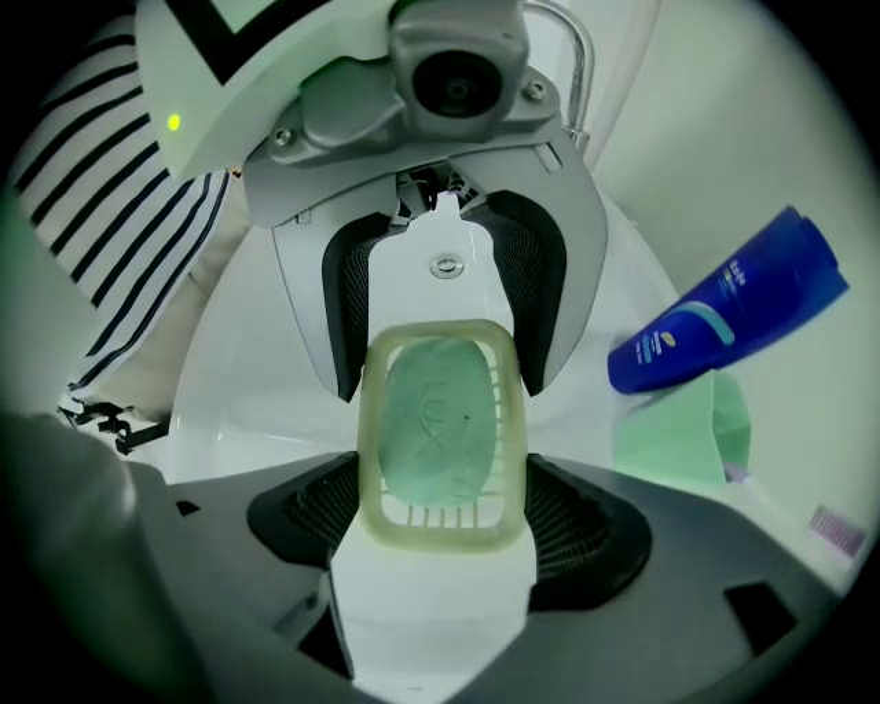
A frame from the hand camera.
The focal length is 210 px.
Operator: How far from the camera would you say the green soap bar near (437,414) is, in centimetres?
Robot: 8.1 cm
Operator: What does the green soap bar near (437,414) measure across, in centimetres?
Robot: 4.8 cm
Operator: What length does the green soap bar near (437,414) have, in centimetres?
Robot: 7.3 cm
